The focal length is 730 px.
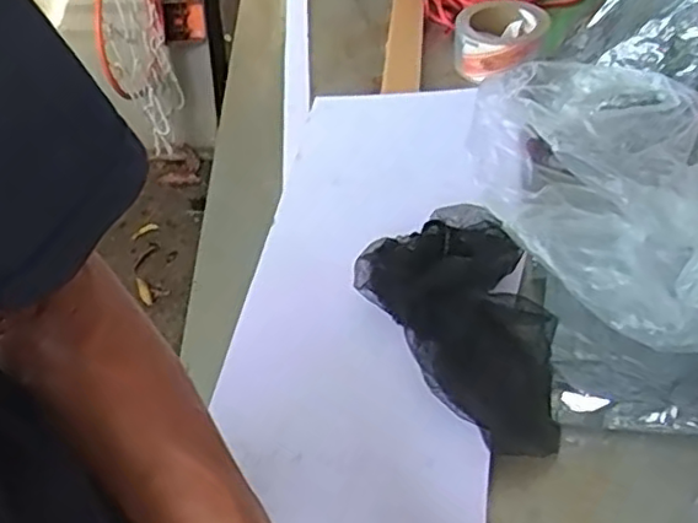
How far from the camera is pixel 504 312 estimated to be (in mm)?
536

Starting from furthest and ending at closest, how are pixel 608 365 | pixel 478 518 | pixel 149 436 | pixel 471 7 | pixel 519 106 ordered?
pixel 471 7
pixel 519 106
pixel 608 365
pixel 478 518
pixel 149 436

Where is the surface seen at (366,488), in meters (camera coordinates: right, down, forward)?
(0.012, 0.147, 0.476)

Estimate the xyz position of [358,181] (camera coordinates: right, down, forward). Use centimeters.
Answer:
(0.9, -7.6, 69.6)

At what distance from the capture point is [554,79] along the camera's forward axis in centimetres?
60.0

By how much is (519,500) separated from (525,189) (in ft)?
0.84

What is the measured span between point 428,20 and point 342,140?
26.4 cm

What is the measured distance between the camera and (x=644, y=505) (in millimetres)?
461

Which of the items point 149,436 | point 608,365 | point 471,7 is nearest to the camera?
point 149,436

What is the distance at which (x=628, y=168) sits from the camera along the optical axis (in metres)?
0.56

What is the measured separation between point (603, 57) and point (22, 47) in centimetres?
53.6

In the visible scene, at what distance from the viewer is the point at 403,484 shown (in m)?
0.47

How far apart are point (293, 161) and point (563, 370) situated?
0.35 meters

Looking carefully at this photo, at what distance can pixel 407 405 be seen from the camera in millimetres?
505

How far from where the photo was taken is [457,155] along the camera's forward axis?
2.133 ft

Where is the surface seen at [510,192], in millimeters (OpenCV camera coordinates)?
(132, -57, 599)

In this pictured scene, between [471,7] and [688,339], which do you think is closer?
[688,339]

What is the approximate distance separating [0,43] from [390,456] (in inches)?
13.56

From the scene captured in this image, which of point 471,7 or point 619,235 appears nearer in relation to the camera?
point 619,235

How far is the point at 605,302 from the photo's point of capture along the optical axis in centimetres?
51.2

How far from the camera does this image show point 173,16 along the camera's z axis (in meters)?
1.84

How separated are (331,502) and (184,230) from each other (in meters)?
1.46

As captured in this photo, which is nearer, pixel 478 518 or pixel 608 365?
pixel 478 518
